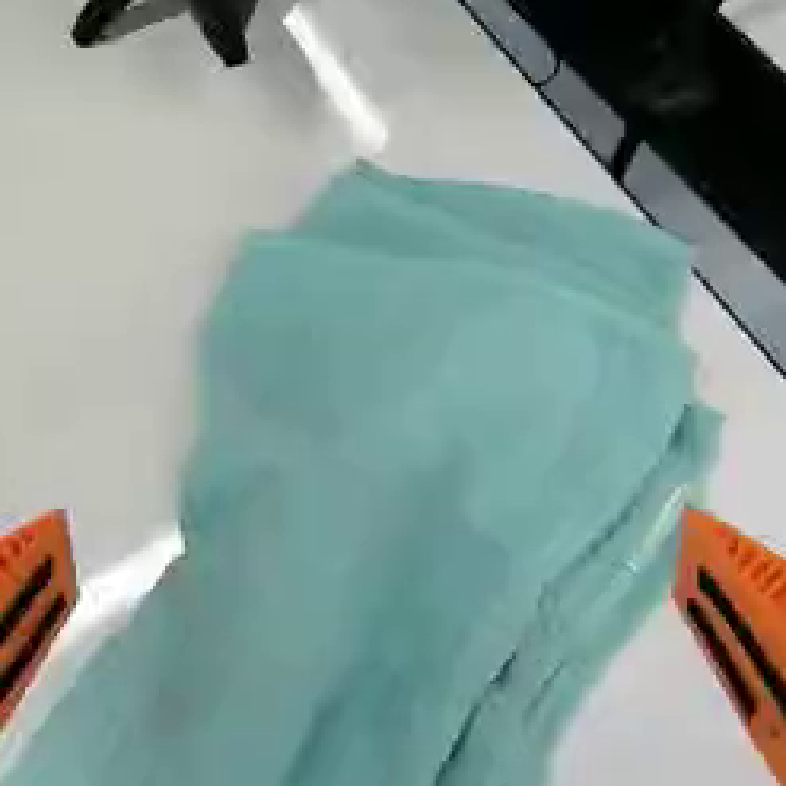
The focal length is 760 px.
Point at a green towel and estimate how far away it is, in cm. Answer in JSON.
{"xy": [453, 450], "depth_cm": 24.5}
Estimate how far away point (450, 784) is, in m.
0.23
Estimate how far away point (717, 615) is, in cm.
15.9
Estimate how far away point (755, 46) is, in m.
0.33
